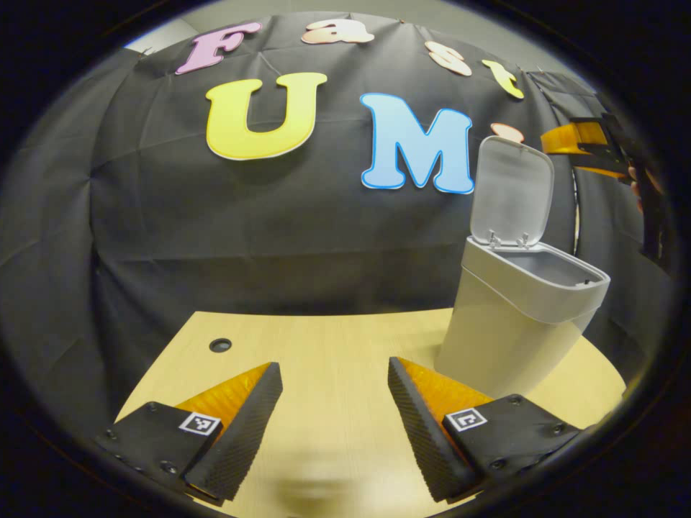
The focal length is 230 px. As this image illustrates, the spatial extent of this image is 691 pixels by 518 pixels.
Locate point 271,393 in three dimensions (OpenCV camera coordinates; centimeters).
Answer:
(-4.1, 8.8, 10.7)

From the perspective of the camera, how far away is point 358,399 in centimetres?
33.7

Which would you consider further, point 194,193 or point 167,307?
point 167,307

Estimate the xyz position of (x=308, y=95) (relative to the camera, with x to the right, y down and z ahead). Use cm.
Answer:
(-8.8, -50.9, 47.1)

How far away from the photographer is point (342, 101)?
492mm

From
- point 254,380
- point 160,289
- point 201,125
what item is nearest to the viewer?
point 254,380

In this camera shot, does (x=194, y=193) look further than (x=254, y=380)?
Yes

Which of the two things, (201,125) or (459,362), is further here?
(201,125)

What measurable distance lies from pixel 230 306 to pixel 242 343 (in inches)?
7.80

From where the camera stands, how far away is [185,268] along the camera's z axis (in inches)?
22.18

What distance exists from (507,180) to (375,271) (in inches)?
17.58

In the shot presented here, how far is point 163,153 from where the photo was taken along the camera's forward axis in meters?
0.443

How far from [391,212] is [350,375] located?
0.469 metres

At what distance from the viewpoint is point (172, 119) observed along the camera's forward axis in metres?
0.412

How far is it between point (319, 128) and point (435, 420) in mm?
647

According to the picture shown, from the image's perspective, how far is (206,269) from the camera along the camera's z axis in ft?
1.887

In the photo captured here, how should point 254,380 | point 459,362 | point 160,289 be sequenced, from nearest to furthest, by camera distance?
point 254,380, point 459,362, point 160,289

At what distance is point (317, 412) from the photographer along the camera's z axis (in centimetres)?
30.3

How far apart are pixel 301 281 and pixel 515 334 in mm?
531

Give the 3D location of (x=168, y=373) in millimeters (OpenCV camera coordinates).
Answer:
(-362, 273, 315)

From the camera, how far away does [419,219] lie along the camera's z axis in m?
0.628

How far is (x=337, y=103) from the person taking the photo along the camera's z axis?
49.1 centimetres

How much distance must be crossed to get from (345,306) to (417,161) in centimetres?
52.3
